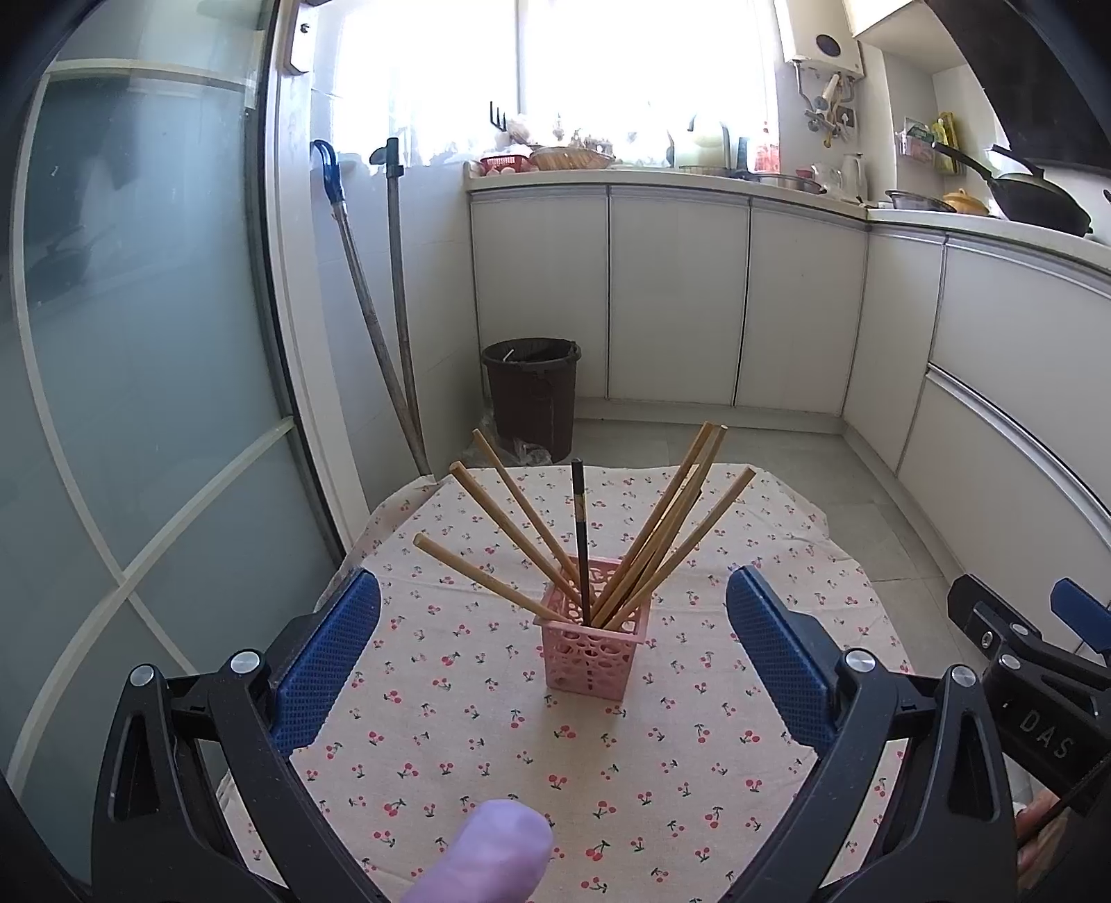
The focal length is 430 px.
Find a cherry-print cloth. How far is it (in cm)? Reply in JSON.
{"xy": [661, 788], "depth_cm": 24.1}
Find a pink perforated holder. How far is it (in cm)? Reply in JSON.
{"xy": [584, 660], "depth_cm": 29.5}
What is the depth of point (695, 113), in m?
1.089
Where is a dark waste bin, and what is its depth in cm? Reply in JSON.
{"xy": [530, 374], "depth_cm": 102.6}
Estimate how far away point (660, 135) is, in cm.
135.4
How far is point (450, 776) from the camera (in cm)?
25.3
